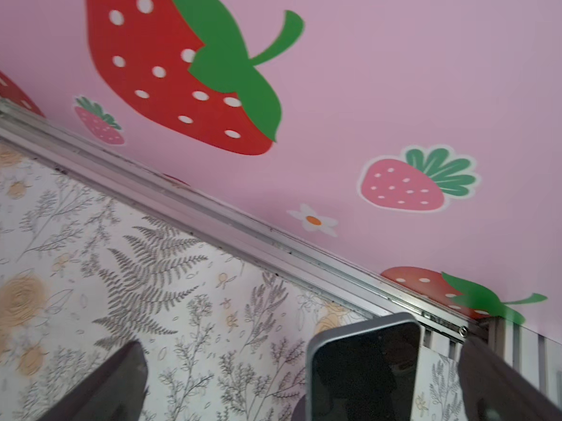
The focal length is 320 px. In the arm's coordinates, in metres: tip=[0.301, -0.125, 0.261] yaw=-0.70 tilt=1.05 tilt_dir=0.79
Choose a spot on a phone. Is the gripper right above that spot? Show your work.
Phone: pixel (361, 357)
Spot straight below the gripper: (268, 391)
Gap right in the picture ≈ 0.045 m
Gap up in the picture ≈ 0.012 m
Picture right, in the arm's axes = (cos(yaw), sin(yaw)) = (cos(-0.70), sin(-0.70)) = (0.765, -0.644)
Picture up, in the arm's axes = (-sin(yaw), cos(yaw)) = (0.644, 0.765)
Move = gap right * picture right + gap up * picture up = 0.045 * (0.765, -0.644) + 0.012 * (0.644, 0.765) = (0.042, -0.020) m
New position = tip + move = (0.301, -0.125) + (0.042, -0.020) = (0.343, -0.145) m
Length of the move = sqrt(0.042^2 + (-0.020)^2) = 0.047 m
Lined up (within 0.02 m)? 0.047 >= 0.02, so no
